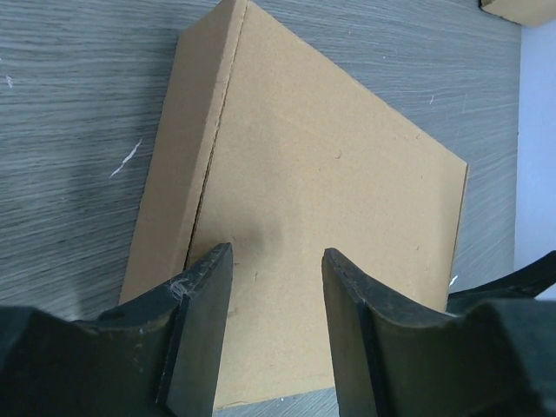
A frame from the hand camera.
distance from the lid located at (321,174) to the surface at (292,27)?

0.127 meters.

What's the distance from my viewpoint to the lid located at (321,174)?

0.182 meters.

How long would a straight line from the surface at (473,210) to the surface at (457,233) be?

0.234 meters.

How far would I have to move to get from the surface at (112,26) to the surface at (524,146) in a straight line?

0.706 meters.

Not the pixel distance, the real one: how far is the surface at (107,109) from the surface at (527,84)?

0.708 meters.

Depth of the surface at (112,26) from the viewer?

0.166 meters.

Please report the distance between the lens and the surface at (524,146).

0.624 meters.

